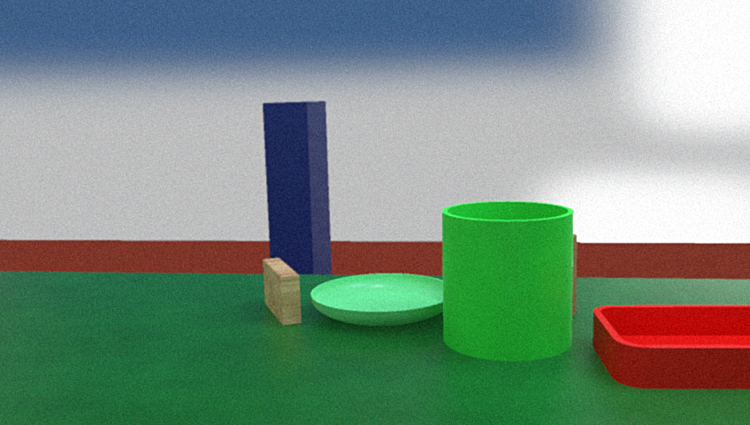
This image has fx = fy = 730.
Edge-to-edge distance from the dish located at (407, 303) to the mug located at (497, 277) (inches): 0.4 inches
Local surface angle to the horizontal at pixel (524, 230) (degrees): 90 deg
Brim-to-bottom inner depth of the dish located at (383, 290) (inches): 0.5 inches
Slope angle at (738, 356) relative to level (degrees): 90 deg
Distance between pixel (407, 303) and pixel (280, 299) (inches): 3.8 inches
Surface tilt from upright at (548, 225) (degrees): 0 deg
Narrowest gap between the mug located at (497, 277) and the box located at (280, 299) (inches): 4.0 inches
